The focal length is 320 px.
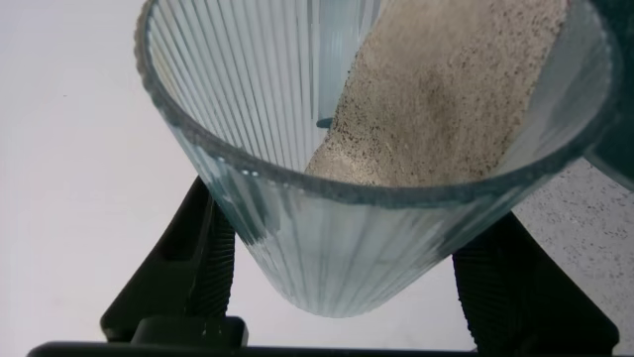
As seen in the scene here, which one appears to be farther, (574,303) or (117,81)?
(117,81)

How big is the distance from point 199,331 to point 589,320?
0.263 feet

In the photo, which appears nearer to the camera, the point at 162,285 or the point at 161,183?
the point at 162,285

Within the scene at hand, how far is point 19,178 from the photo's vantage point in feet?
1.190

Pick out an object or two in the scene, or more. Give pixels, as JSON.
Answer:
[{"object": "cup", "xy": [336, 247]}]

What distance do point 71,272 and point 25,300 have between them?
0.084 metres

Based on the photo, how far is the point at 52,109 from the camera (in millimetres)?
339

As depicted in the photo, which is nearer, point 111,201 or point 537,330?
point 537,330

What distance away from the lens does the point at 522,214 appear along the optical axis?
35.1cm

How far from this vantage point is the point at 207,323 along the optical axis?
0.201 feet

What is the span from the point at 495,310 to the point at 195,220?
82 millimetres

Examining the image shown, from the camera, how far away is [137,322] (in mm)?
65

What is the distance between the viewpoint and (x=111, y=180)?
0.382m

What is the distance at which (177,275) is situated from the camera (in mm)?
73

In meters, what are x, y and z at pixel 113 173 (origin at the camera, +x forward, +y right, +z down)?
(0.378, -0.235, -0.005)

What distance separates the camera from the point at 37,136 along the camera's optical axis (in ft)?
1.143

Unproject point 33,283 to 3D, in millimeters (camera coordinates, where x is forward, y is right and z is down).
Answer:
(423, -370, 141)

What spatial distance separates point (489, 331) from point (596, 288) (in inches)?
12.87
